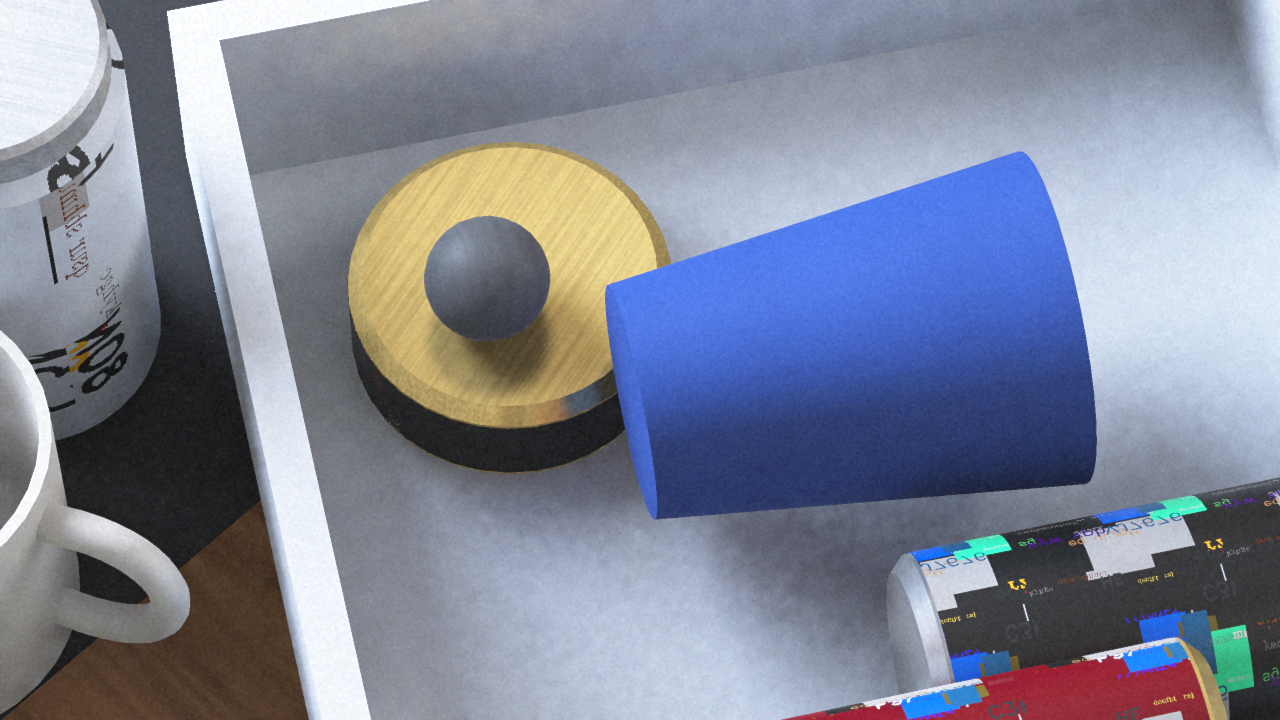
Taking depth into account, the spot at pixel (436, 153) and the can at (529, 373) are 0.10 m apart.
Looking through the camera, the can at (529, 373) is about 1.40 m away.
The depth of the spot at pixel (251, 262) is 1.38 m.
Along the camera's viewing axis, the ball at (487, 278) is 1.38 m out.
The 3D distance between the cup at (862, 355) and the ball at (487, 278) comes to 0.10 m.
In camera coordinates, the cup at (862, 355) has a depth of 1.34 m.
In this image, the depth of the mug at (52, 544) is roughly 1.35 m.
